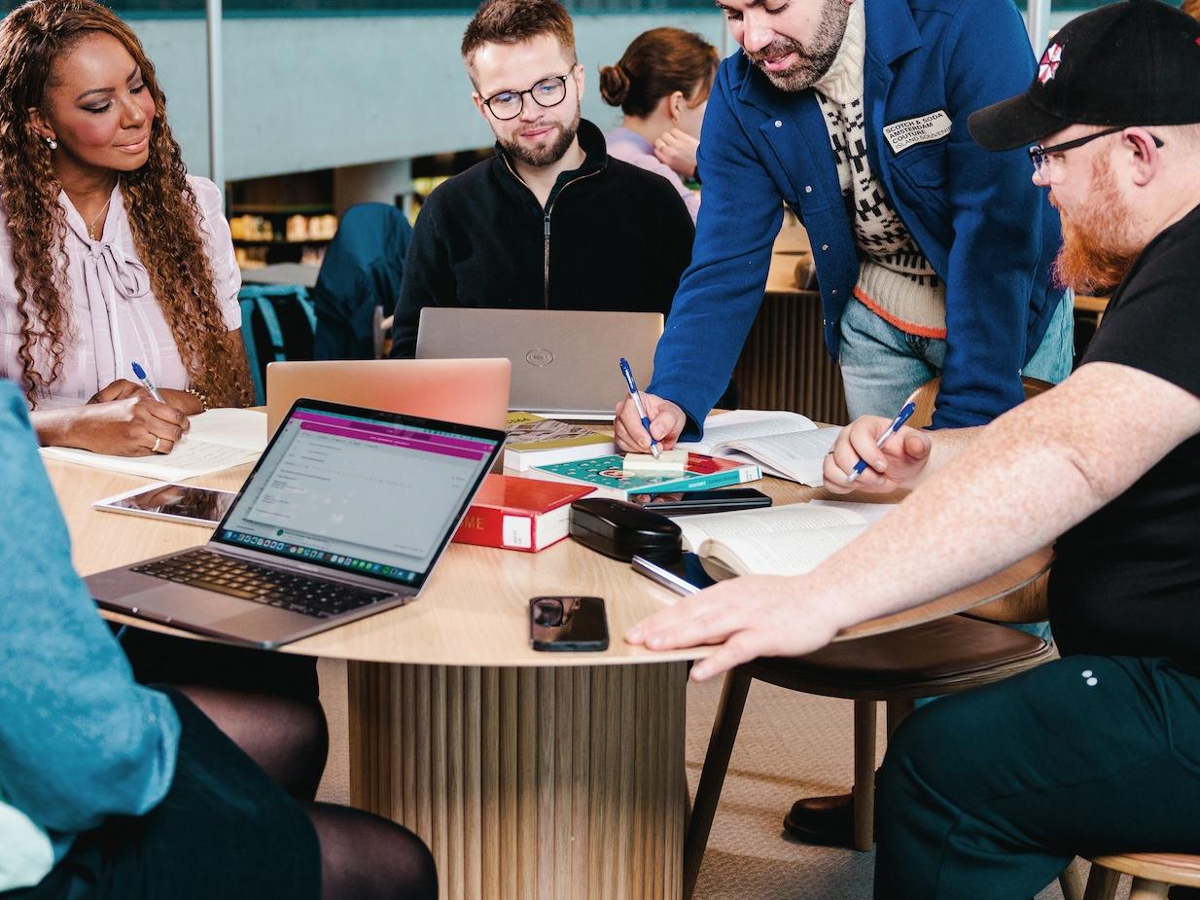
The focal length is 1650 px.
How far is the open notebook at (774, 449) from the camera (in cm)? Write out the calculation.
Edges: (706, 420), (824, 456)
Physical size across the line of sight ≈ 17.5 cm
Apparent size = √((824 - 706)² + (456 - 420)²) = 123 px
Depth = focal length · physical size / apparent size = 1650 · 17.5 / 123 = 234.8 cm
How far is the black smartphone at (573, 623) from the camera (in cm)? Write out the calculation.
Edges: (529, 623), (607, 623)
Physical size across the line of sight ≈ 7.5 cm
Apparent size = 607 - 529 = 78 px
Depth = focal length · physical size / apparent size = 1650 · 7.5 / 78 = 158.7 cm
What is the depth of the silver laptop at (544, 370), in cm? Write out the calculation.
Edges: (415, 355), (654, 361)
Physical size across the line of sight ≈ 36.8 cm
Apparent size = √((654 - 415)² + (361 - 355)²) = 239 px
Depth = focal length · physical size / apparent size = 1650 · 36.8 / 239 = 254.1 cm
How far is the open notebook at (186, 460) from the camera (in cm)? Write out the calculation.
Edges: (50, 458), (257, 409)
Physical size across the line of sight ≈ 29.6 cm
Apparent size = √((257 - 50)² + (458 - 409)²) = 213 px
Depth = focal length · physical size / apparent size = 1650 · 29.6 / 213 = 229.3 cm
